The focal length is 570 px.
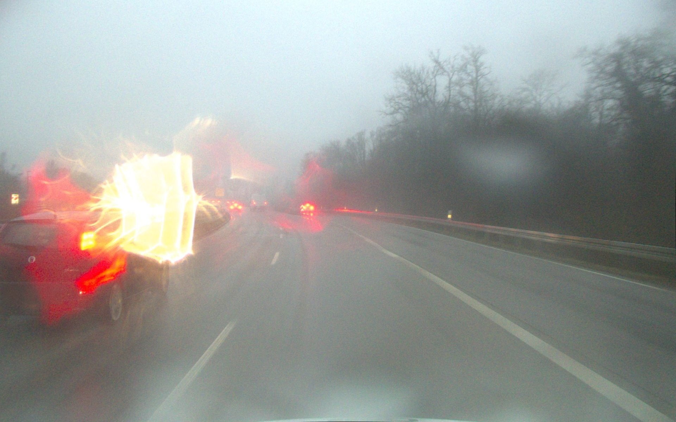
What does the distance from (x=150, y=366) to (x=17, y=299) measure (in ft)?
4.54

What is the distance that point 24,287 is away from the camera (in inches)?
217

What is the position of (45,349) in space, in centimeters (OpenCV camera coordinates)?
(-295, 135, 563)

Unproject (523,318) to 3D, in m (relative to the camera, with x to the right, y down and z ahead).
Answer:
(2.49, 1.46, 7.89)

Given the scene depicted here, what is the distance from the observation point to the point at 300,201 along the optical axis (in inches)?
2910

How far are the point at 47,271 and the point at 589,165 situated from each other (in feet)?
87.0

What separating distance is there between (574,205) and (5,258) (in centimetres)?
2474

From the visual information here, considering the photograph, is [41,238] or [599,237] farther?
[599,237]

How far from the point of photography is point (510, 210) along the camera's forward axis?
34197 mm

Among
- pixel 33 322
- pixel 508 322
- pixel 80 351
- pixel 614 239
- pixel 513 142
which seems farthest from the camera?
pixel 513 142

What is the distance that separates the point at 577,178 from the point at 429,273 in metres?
16.9

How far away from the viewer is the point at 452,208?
1332 inches

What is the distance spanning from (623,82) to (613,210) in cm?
2663

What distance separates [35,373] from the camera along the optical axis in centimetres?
538

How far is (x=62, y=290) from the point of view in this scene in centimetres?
564

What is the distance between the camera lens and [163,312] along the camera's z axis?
8.36m

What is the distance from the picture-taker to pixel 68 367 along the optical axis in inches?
222

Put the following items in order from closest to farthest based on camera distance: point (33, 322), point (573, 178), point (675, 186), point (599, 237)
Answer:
point (33, 322), point (675, 186), point (599, 237), point (573, 178)

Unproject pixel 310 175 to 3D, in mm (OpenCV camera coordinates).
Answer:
(-4292, -4015, 73895)

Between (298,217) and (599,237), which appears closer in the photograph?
(599,237)

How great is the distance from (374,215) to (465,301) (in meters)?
52.0

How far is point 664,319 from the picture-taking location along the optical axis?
8.07 m
